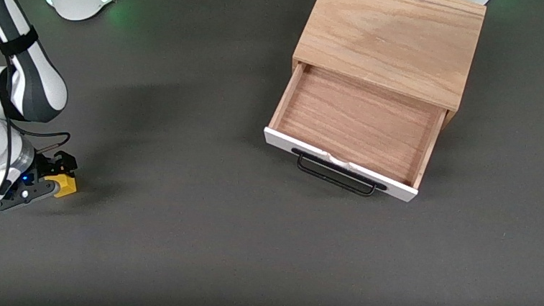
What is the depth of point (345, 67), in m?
0.944
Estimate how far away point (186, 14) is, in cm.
125.5
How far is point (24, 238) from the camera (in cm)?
105.9
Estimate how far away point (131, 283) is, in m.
1.018
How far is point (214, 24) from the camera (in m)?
1.238
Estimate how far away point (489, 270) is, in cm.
99.5
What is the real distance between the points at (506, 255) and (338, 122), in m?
0.458
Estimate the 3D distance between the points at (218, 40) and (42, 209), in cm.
59.5
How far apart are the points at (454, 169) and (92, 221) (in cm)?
83.8
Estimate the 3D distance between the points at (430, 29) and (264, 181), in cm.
48.3
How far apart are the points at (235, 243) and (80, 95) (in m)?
0.550
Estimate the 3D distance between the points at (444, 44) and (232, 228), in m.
0.594
